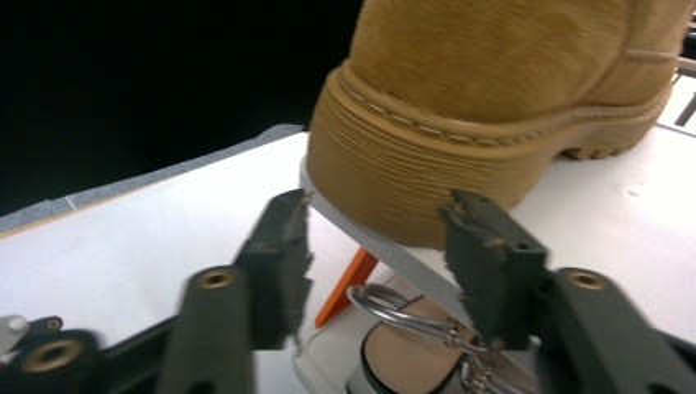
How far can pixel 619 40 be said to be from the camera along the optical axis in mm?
112

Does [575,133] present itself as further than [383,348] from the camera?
No

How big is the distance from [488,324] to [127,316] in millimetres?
296

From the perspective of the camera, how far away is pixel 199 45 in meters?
1.020

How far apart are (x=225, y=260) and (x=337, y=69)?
24.8 centimetres

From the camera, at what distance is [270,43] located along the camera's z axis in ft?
3.971

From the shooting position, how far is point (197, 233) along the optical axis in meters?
0.358

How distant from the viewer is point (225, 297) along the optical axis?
0.064m

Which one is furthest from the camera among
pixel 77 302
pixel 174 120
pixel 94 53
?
pixel 174 120

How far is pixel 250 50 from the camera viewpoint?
117.2 centimetres

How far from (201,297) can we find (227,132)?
4.145 feet

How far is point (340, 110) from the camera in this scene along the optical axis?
0.402 feet

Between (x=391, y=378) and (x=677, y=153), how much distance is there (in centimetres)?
22.4

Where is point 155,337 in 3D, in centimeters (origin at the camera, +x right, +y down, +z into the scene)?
(-3.5, 2.5, 6.4)

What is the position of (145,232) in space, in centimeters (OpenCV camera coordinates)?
(-20.1, 3.6, 35.3)

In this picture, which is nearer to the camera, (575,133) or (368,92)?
(368,92)

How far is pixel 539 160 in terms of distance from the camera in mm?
132
